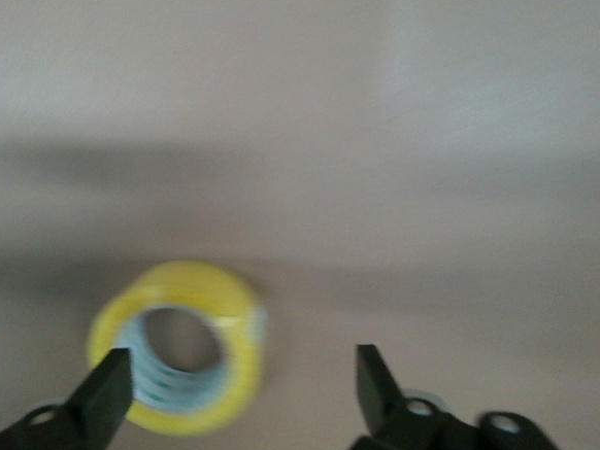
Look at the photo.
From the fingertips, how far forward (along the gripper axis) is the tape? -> About 4.1 in.
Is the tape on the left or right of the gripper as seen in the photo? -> Left.
